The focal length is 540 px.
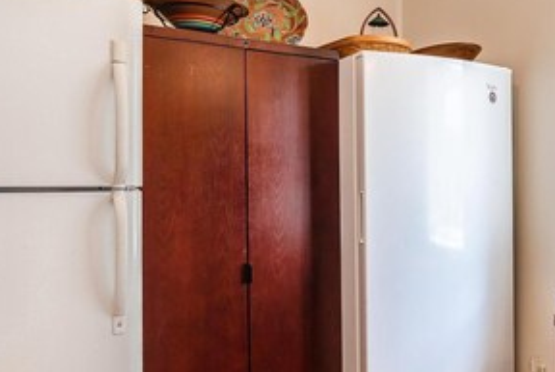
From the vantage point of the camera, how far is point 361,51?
204cm

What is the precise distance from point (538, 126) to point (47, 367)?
1996 mm

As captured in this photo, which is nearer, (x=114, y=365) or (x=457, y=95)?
(x=114, y=365)

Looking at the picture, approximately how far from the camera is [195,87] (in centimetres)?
195

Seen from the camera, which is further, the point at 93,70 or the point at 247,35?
the point at 247,35

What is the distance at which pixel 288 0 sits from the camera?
2492mm

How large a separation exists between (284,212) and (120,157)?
0.67m

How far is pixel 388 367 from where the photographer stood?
1985 mm

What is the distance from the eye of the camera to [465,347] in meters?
2.12

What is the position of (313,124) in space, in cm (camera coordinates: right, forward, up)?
(15, 214, 24)

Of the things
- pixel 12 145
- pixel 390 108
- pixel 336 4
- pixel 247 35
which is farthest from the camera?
pixel 336 4

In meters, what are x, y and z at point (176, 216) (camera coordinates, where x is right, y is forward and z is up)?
(-0.32, 1.93, -0.10)

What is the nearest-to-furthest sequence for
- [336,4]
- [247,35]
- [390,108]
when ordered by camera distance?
[390,108] < [247,35] < [336,4]

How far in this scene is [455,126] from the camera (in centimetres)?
210

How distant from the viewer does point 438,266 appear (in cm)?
207

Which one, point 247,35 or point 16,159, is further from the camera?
point 247,35

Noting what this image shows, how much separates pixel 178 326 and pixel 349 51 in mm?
1199

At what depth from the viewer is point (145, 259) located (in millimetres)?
1883

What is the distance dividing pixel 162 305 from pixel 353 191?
2.51ft

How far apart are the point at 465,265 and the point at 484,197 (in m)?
0.30

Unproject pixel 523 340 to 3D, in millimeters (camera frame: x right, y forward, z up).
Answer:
(1109, 2287, -697)

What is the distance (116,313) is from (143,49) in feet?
2.75

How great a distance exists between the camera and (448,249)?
6.85 ft
